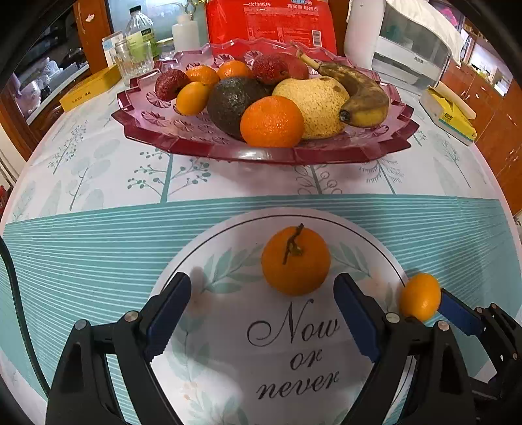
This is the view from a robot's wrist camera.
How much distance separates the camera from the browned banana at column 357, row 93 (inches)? Somewhere near 4.8 in.
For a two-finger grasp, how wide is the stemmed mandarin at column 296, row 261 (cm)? I'd say 3.9 cm.
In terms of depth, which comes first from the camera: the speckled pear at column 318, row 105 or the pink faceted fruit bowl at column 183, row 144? The pink faceted fruit bowl is nearer.
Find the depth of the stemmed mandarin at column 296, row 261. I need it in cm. Estimated at 9.9 cm.
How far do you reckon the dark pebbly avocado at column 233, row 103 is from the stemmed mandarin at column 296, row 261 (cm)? roughly 12.9 cm
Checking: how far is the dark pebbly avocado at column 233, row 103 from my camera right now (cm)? Estimated at 14.2 cm.
